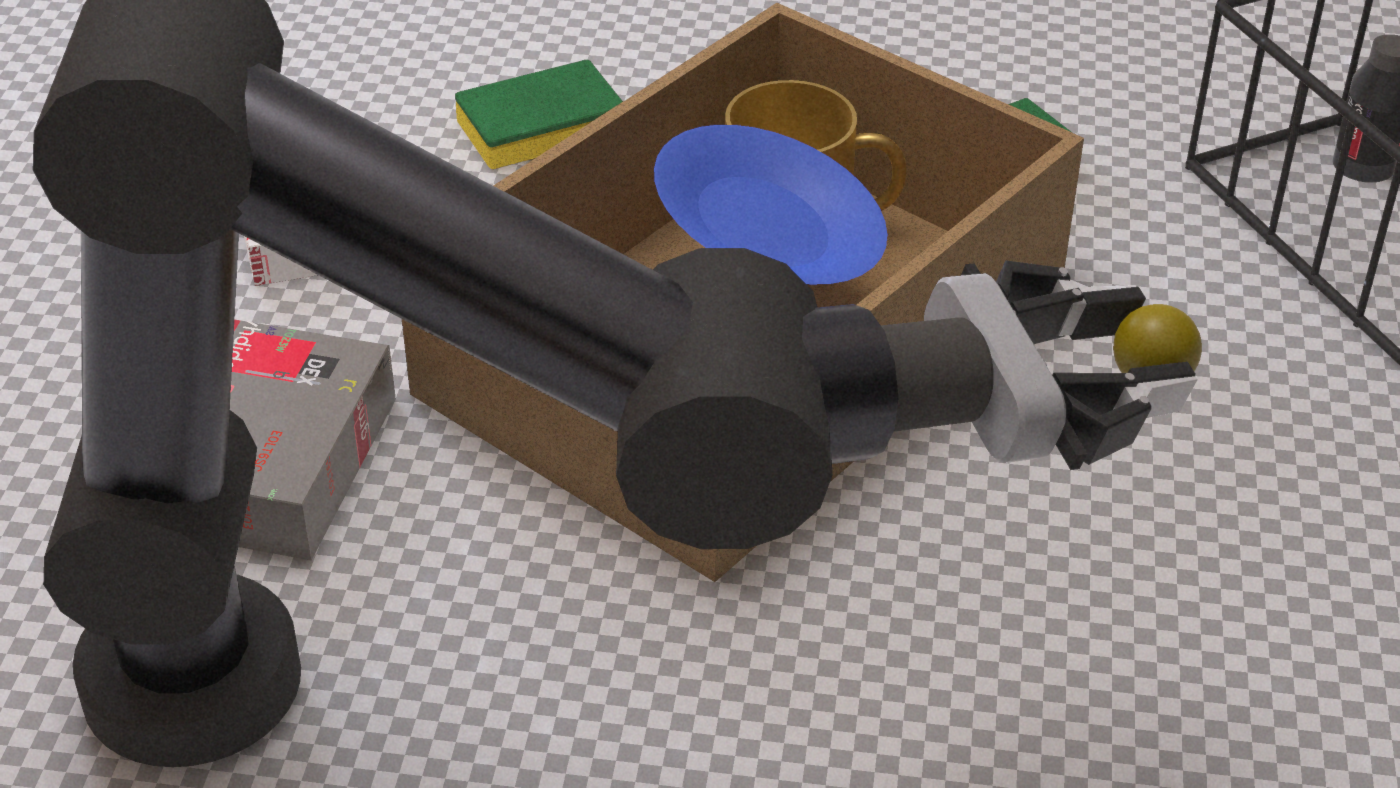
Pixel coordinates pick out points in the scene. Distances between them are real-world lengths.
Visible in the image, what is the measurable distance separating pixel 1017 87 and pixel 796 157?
12.47 inches

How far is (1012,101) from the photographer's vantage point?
5.493 ft

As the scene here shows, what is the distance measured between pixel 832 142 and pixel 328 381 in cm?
40.8

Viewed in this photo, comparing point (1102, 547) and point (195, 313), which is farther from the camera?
point (1102, 547)

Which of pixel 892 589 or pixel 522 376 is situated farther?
pixel 892 589

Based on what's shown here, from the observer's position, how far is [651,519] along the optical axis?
3.129 ft

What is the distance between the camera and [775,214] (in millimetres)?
1409

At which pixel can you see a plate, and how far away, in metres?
(771, 201), 1.418 metres

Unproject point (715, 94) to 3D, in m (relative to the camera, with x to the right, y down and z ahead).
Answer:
(0.011, -0.211, 1.526)

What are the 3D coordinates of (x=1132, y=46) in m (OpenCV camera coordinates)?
(0.347, -0.279, 1.734)

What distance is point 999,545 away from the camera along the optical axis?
4.318 feet

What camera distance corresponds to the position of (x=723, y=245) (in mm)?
1363

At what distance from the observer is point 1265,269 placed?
1520mm

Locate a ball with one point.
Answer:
(1156, 338)

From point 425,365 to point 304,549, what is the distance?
0.505 feet

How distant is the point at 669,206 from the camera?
1.352 m

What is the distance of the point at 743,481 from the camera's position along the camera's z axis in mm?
938

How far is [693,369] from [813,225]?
50.9 centimetres

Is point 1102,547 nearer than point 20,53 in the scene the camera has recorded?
Yes
